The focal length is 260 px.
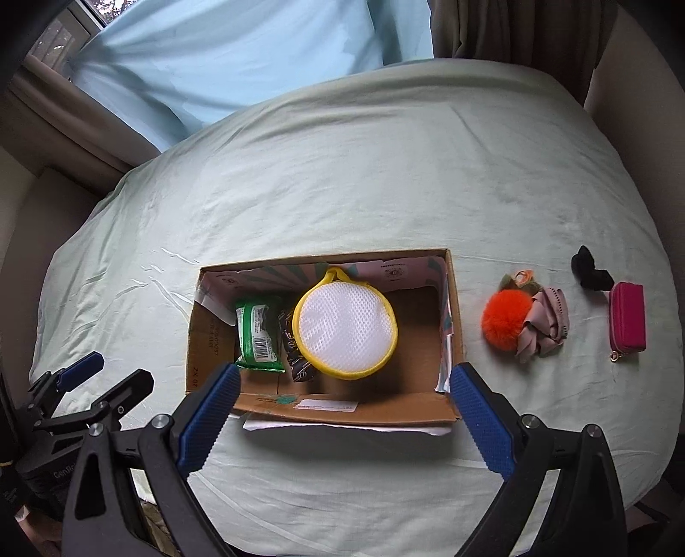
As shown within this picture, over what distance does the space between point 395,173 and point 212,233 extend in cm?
35.1

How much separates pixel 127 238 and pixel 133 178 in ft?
1.015

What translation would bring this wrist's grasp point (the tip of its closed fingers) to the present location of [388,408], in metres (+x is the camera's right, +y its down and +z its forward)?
(0.044, 0.077, 0.107)

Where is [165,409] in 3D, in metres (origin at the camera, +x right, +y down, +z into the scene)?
(-0.328, 0.219, 0.368)

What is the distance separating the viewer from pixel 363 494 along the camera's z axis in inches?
10.11

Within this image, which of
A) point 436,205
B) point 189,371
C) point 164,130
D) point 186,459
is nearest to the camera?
point 186,459

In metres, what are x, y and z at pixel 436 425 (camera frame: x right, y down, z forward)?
(0.081, 0.116, 0.196)

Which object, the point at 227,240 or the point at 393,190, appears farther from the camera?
the point at 227,240

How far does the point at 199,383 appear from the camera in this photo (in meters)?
0.284

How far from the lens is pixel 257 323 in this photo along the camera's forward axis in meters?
0.320

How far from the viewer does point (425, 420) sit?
0.633ft

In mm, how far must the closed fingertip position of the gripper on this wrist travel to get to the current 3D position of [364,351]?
108

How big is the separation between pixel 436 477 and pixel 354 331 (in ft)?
0.701

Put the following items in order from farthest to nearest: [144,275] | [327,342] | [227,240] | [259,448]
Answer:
[144,275] → [227,240] → [259,448] → [327,342]

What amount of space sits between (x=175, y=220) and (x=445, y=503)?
727 millimetres

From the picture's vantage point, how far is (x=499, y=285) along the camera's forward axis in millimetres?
270

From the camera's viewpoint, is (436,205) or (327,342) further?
(436,205)

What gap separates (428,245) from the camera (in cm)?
33.8

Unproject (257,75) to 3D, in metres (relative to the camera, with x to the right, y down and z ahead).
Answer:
(-0.281, -0.721, 0.620)

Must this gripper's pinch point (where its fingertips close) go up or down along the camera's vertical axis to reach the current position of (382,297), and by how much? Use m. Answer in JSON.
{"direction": "up", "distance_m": 0.030}

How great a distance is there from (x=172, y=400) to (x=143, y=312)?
0.216 m

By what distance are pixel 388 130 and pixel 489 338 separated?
39.1 centimetres

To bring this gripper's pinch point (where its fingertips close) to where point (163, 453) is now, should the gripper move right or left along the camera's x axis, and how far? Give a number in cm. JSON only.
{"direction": "left", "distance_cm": 5.4}

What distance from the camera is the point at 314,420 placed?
21.4 cm

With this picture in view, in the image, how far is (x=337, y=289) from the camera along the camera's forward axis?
257 mm

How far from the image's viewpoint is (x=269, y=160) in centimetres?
47.1
